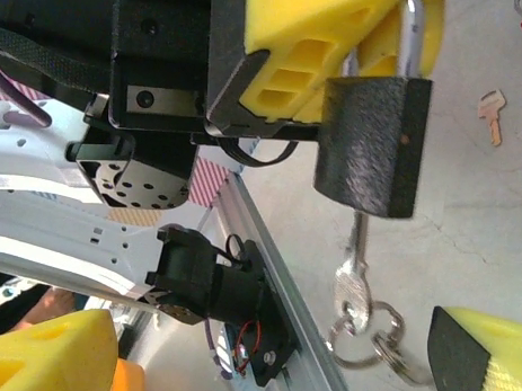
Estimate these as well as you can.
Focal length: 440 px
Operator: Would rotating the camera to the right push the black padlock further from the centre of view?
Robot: no
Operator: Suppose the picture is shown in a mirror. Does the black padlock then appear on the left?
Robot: yes
